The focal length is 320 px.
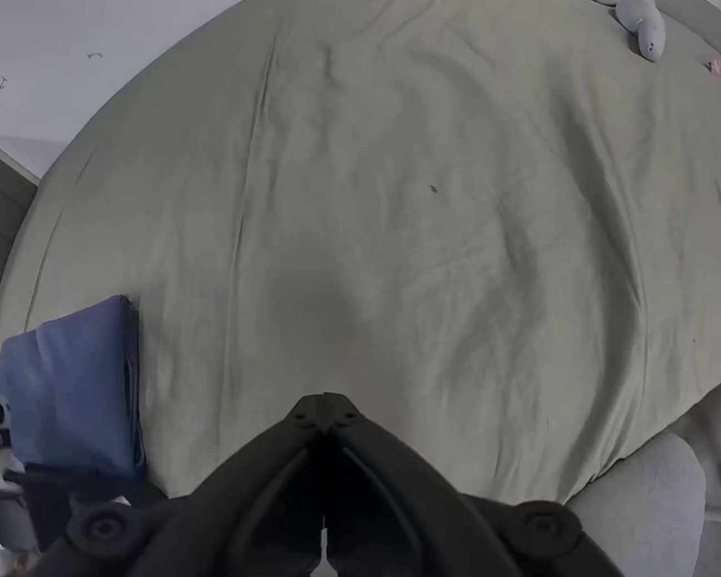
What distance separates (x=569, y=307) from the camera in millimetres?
133

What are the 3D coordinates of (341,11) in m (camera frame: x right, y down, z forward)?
(-0.014, -0.390, 0.334)

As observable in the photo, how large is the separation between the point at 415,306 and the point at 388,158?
0.345 feet

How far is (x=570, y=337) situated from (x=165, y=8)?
1.16 metres

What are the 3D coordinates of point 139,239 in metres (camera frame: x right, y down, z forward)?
(-0.220, -0.047, 0.261)

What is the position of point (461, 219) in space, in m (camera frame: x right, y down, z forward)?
(0.057, -0.037, 0.169)

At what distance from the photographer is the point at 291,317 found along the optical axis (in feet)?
0.58

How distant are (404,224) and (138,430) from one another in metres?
0.23

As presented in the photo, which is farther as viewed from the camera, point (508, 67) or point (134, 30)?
point (134, 30)

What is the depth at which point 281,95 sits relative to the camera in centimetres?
27.5

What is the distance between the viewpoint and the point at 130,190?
1.024 ft

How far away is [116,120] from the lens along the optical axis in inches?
19.85

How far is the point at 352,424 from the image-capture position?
85 millimetres

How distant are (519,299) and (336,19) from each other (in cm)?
42.1

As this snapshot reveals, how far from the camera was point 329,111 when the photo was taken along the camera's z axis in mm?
239

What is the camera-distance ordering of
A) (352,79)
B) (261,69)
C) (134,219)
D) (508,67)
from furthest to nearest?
1. (261,69)
2. (134,219)
3. (352,79)
4. (508,67)

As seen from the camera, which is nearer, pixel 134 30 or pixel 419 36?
pixel 419 36

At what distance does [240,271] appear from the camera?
202 millimetres

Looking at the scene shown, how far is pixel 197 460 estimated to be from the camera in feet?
0.52

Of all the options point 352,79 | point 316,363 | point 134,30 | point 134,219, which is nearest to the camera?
point 316,363

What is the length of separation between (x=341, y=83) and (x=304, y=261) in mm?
185

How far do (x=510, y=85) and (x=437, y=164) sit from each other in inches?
4.09

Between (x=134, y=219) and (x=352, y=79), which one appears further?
(x=134, y=219)
